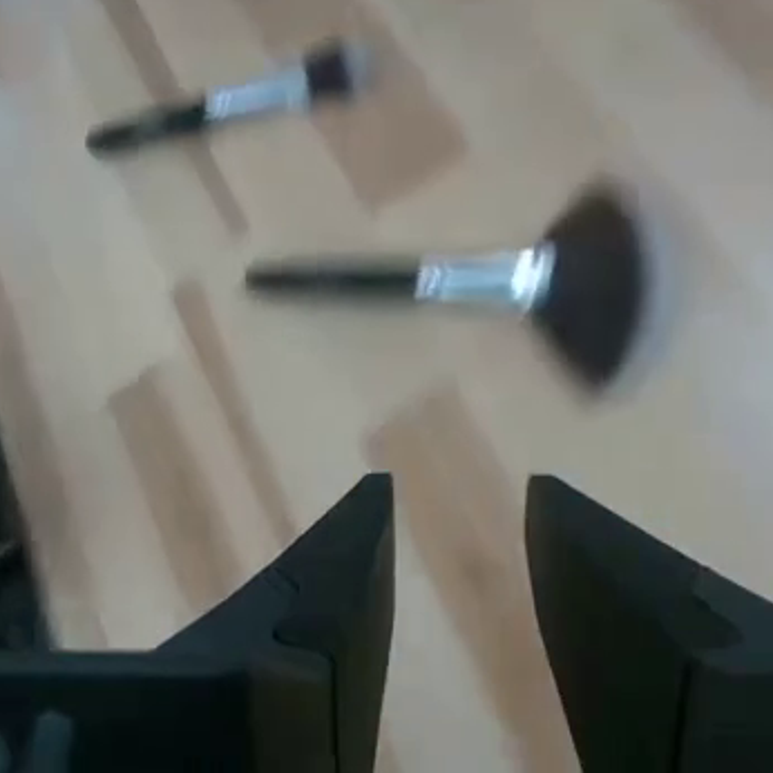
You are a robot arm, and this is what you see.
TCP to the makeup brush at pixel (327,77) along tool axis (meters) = 0.217
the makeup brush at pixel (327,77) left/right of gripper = left
